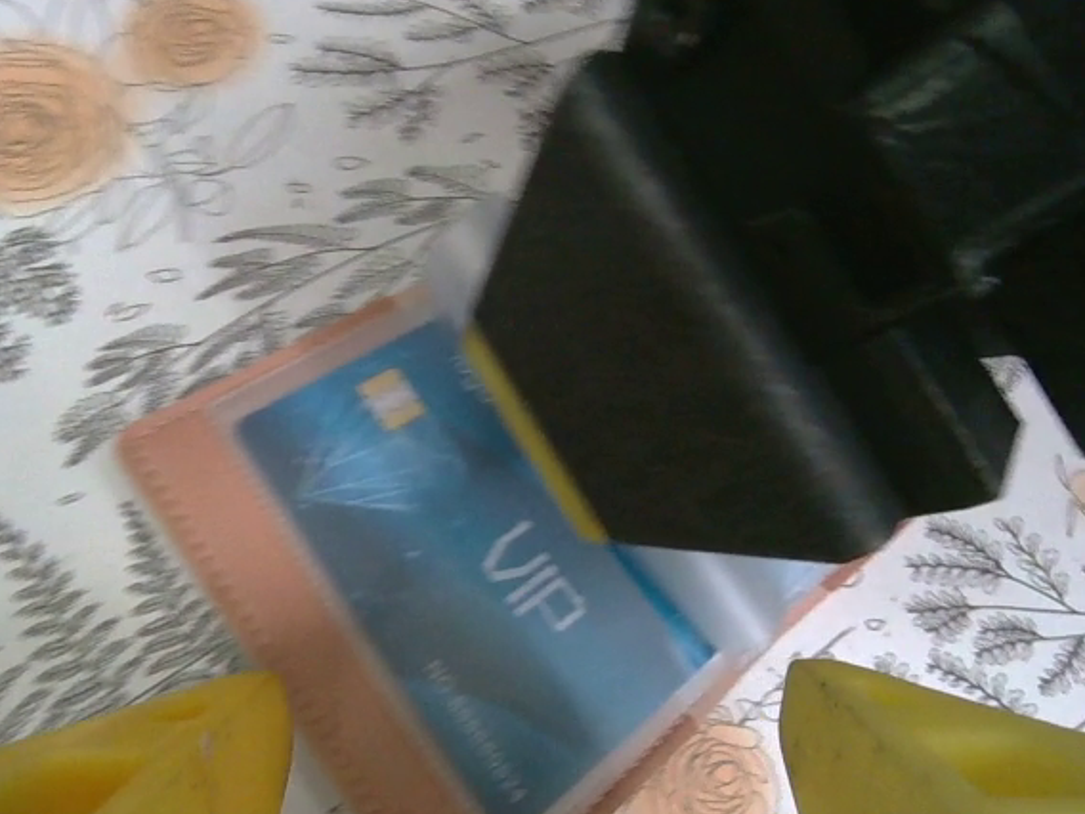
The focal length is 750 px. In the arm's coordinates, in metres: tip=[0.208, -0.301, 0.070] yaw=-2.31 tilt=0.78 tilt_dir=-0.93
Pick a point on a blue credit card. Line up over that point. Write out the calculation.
Blue credit card: pixel (526, 641)
Where the gripper would land: (492, 694)
Offset right in the image: about 0.007 m
Offset up in the image: about 0.009 m
Image right, in the arm's axes = (cos(yaw), sin(yaw)) = (cos(-2.31), sin(-2.31)) = (-0.674, -0.739)
Image up, in the arm's axes = (-sin(yaw), cos(yaw)) = (0.739, -0.674)
Move = offset right * image right + offset up * image up = 0.007 * (-0.674, -0.739) + 0.009 * (0.739, -0.674) = (0.002, -0.011) m
Target = tip + move = (0.208, -0.301) + (0.002, -0.011) = (0.210, -0.312) m
Length of the move = sqrt(0.002^2 + (-0.011)^2) = 0.011 m
Lined up to begin with (within 0.02 m)? 0.011 < 0.02, so yes
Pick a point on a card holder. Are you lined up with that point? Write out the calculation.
Card holder: pixel (404, 658)
Where the gripper would land: (492, 694)
Offset right in the image: about -0.015 m
Offset up in the image: about 0.006 m
Image right, in the arm's axes = (cos(yaw), sin(yaw)) = (cos(-2.31), sin(-2.31)) = (-0.674, -0.739)
Image up, in the arm's axes = (-sin(yaw), cos(yaw)) = (0.739, -0.674)
Move = offset right * image right + offset up * image up = -0.015 * (-0.674, -0.739) + 0.006 * (0.739, -0.674) = (0.015, 0.007) m
Target = tip + move = (0.208, -0.301) + (0.015, 0.007) = (0.223, -0.294) m
Length of the move = sqrt(0.015^2 + 0.007^2) = 0.017 m
Lined up (within 0.02 m)? 0.017 < 0.02, so yes
